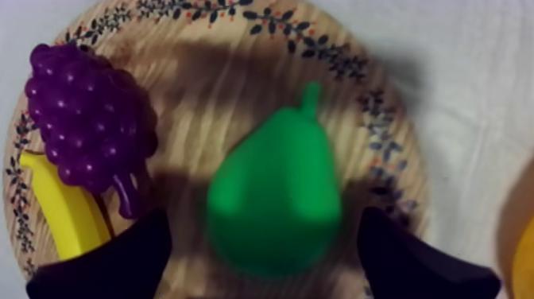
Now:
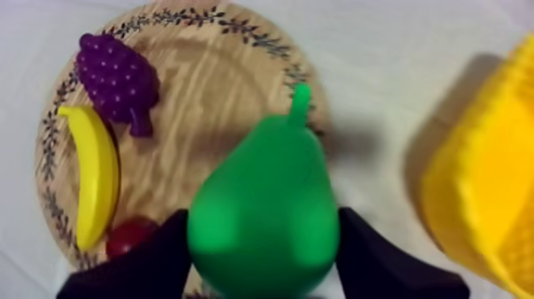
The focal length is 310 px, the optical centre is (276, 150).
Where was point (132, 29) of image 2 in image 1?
[107, 29]
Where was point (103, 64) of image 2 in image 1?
[63, 105]
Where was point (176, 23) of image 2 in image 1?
[173, 16]
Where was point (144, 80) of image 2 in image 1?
[129, 127]
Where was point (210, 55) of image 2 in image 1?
[234, 68]
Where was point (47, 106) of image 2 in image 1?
[7, 150]
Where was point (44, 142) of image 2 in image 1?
[12, 200]
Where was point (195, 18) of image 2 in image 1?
[205, 8]
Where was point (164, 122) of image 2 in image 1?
[170, 180]
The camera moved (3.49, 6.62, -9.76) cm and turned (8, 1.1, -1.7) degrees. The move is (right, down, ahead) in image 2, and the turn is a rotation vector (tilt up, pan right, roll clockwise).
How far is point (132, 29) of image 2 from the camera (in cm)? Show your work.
Same point in image 1: (107, 29)
Lens distortion: too large to triangulate
Depth: about 27.8 cm
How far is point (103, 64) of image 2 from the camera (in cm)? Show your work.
Same point in image 1: (63, 105)
Lens distortion: too large to triangulate
Depth: about 23.0 cm
